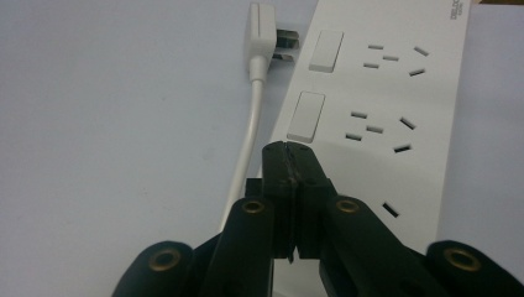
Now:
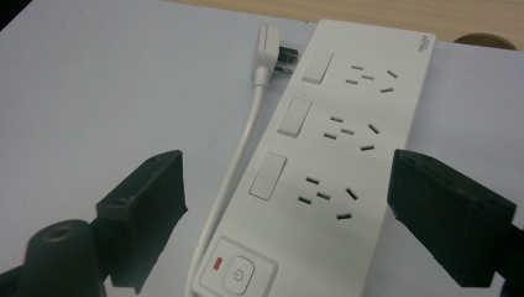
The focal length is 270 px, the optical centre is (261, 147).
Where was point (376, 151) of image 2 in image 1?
[415, 152]
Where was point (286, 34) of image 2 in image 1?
[281, 12]
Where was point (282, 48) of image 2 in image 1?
[279, 31]
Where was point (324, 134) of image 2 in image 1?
[345, 135]
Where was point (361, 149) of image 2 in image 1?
[395, 150]
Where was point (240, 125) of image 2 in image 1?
[239, 129]
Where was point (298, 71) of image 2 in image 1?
[303, 57]
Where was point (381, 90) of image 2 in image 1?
[410, 73]
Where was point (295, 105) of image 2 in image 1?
[305, 102]
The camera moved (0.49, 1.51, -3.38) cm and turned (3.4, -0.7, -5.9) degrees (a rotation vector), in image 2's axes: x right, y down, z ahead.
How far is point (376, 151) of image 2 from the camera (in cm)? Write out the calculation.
Same point in image 1: (415, 152)
Lens distortion: small
Without the rotation = (415, 152) rotated by (-3.4, 0.7, 5.9) degrees = (418, 184)
Disparity in x = 418 - 376 = 42 px
Pixels from centre = 418 - 261 = 157 px
Depth = (focal length * move right - pixels from centre * move ahead) / disparity = (270 * 0.49 - 157 * (-3.38)) / 42 = (132.3 - (-530.66)) / 42 = 662.96 / 42 = 15.8 cm
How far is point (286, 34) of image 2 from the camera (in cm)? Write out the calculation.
Same point in image 1: (281, 12)
Lens distortion: small
Without the rotation = (281, 12) rotated by (-3.4, 0.7, 5.9) degrees = (296, 34)
Disparity in x = 296 - 286 = 10 px
Pixels from centre = 296 - 261 = 35 px
Depth = (focal length * move right - pixels from centre * move ahead) / disparity = (270 * 0.49 - 35 * (-3.38)) / 10 = (132.3 - (-118.3)) / 10 = 250.6 / 10 = 25.1 cm
